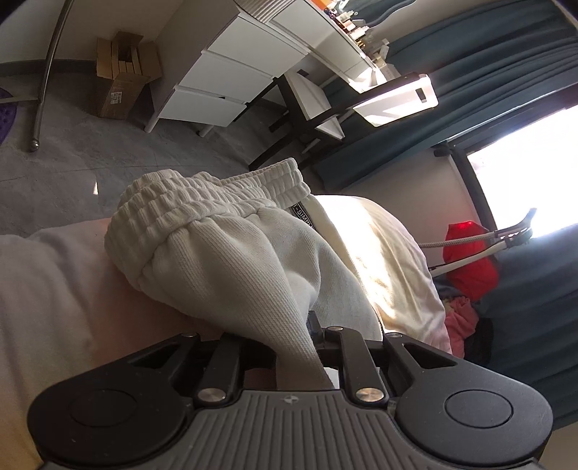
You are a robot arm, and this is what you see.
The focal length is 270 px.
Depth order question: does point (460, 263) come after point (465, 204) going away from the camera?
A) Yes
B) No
B) No
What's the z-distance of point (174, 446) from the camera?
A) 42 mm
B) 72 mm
A) 42 mm
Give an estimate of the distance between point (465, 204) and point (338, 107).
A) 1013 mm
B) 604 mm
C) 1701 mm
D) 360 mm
A) 1013 mm
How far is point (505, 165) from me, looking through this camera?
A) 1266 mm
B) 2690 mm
A) 1266 mm
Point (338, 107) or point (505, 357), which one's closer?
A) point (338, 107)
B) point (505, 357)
A) point (338, 107)
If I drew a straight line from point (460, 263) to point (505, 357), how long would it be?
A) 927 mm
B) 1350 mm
A) 927 mm
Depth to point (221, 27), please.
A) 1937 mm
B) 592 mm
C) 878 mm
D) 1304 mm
B) 592 mm
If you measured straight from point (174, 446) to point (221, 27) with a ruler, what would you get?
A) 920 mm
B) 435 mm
A) 920 mm
